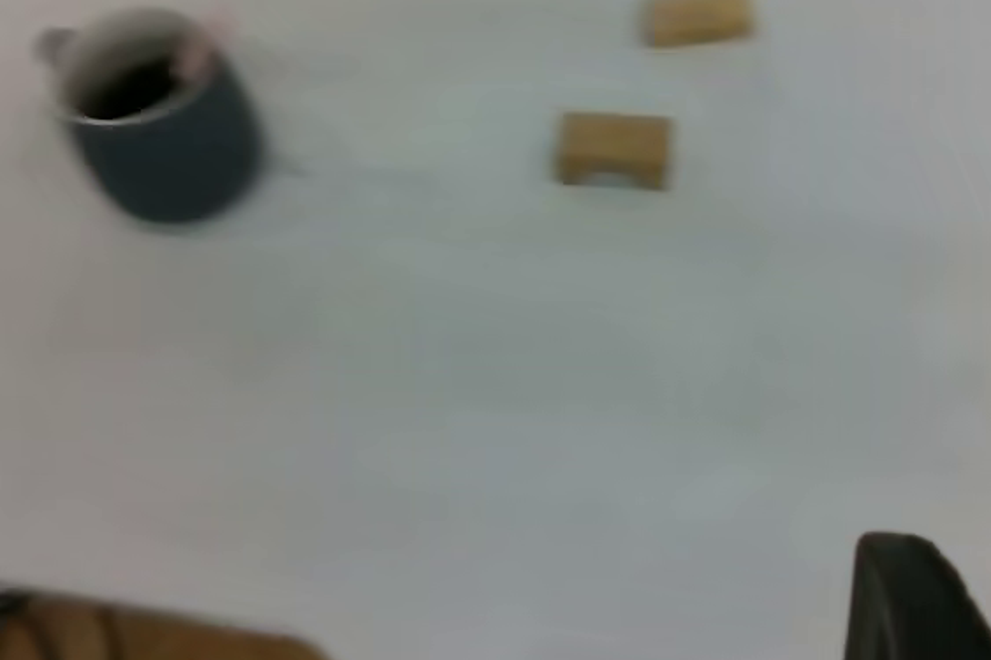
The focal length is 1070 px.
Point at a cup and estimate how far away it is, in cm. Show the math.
Location: (168, 148)
Edge pixels: (78, 149), (235, 70)
Size in pixels = √((235 − 78)² + (149 − 70)²) = 176 px
Actual size ≈ 8.7 cm
Distance = focal length × actual size ÷ size in pixels = 1070 × 8.7 ÷ 176 = 52.9 cm
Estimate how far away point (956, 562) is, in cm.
48.7
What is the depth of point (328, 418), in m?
0.528
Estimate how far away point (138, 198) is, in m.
0.567
